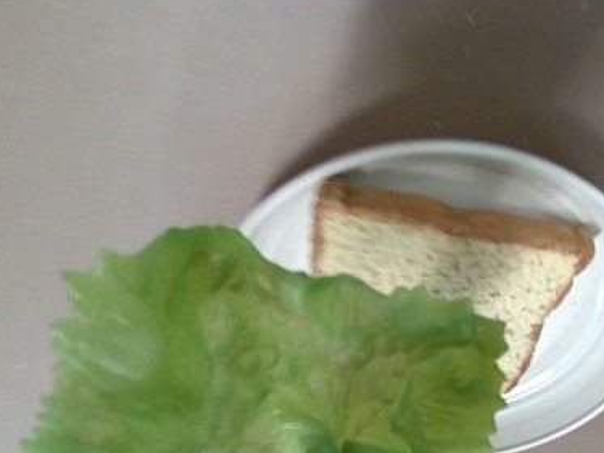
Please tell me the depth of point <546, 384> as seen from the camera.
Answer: 29.6 cm
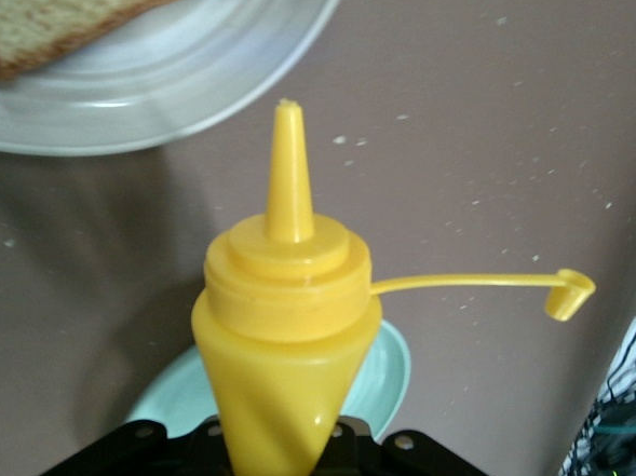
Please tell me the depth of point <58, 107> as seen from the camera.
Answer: 14.2 cm
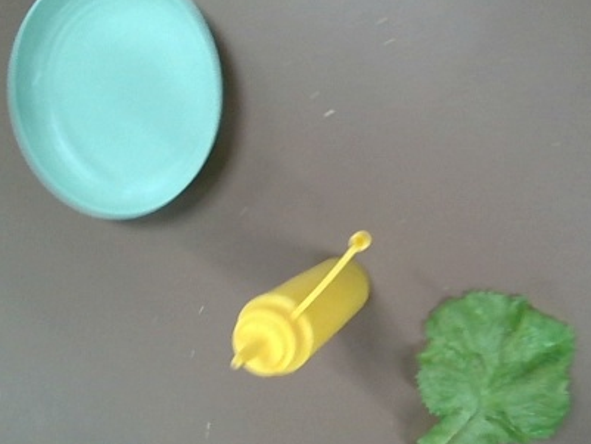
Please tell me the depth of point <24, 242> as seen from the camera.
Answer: 56.7 cm
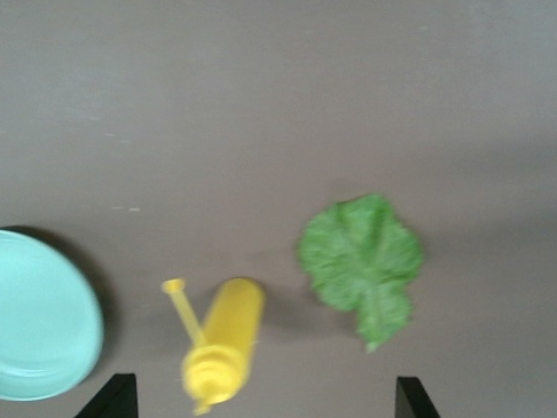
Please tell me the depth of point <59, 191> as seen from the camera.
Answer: 46.1 cm
